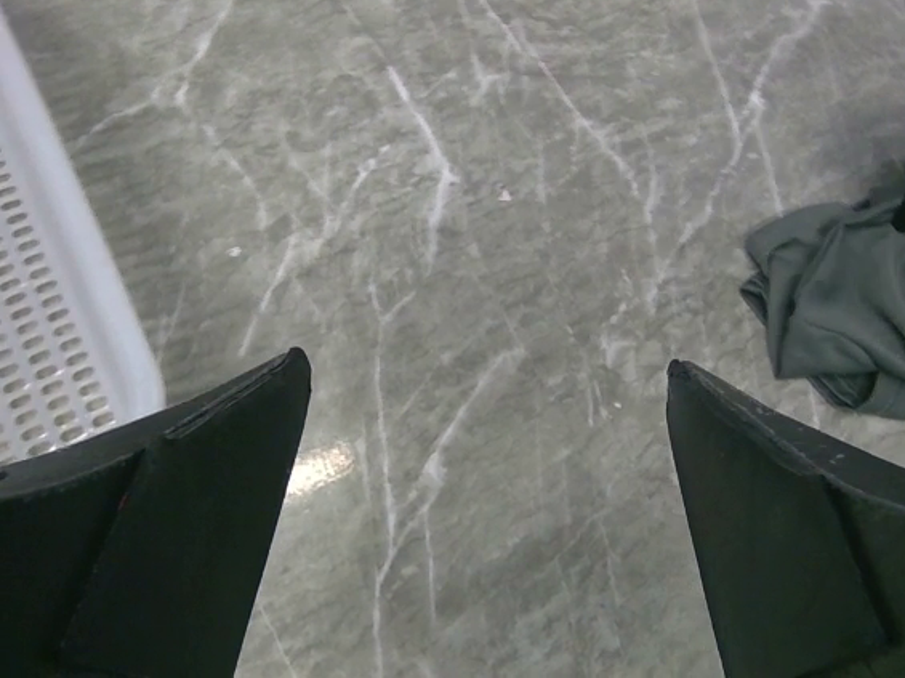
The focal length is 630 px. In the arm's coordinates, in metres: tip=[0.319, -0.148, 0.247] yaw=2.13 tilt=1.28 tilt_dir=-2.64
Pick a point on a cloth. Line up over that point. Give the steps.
Cloth: at (902, 326)
Going straight down, the gripper lands at: (424, 478)
Error right in the image ≈ 0.307 m
Error up in the image ≈ 0.105 m
Image right, in the arm's axes = (cos(yaw), sin(yaw)) = (cos(2.13), sin(2.13)) = (-0.531, 0.848)
Image up, in the arm's axes = (-sin(yaw), cos(yaw)) = (-0.848, -0.531)
Move = error right × image right + error up × image up = 0.307 × (-0.531, 0.848) + 0.105 × (-0.848, -0.531) = (-0.252, 0.205) m
Target = tip + move = (0.319, -0.148) + (-0.252, 0.205) = (0.067, 0.057) m
Distance to move = √((-0.252)² + 0.205²) = 0.325 m
Lined up before the move (within 0.02 m)? 0.325 ≥ 0.02, so no
